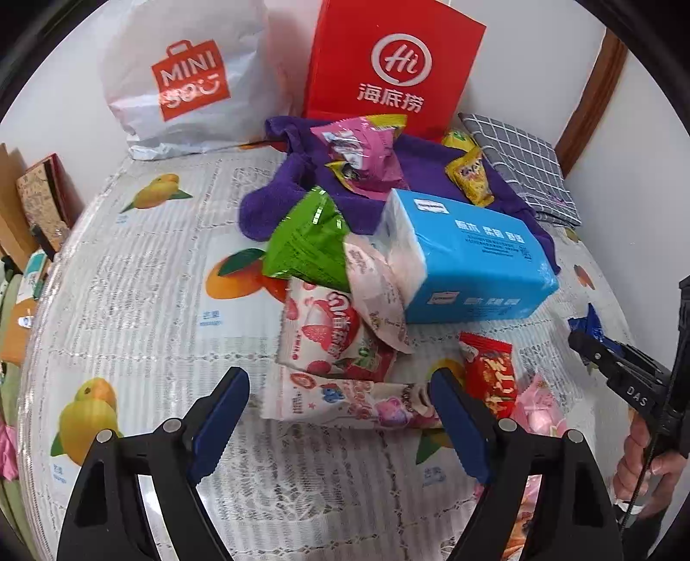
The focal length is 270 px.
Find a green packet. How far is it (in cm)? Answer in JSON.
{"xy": [308, 241], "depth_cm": 16.4}
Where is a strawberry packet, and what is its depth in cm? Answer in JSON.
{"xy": [327, 332], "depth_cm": 15.4}
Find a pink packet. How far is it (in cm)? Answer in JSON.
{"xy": [360, 158], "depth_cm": 22.7}
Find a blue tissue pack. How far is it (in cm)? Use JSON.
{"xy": [470, 255], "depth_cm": 15.9}
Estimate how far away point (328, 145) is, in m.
0.24
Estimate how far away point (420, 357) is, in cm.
17.7
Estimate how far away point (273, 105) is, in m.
0.27
